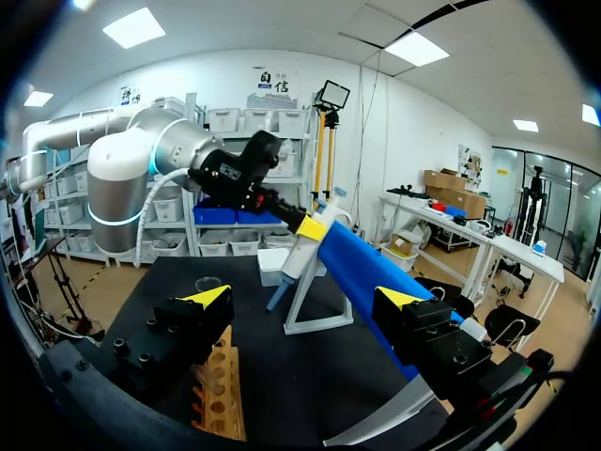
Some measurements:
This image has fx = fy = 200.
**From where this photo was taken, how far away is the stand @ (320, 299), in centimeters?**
52.1 centimeters

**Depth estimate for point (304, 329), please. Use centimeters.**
39.6 centimeters

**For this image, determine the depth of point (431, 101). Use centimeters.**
253.1 centimeters

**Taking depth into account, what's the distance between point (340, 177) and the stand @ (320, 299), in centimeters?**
217.7 centimeters

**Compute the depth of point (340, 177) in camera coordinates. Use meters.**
2.512 meters

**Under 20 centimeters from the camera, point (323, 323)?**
No

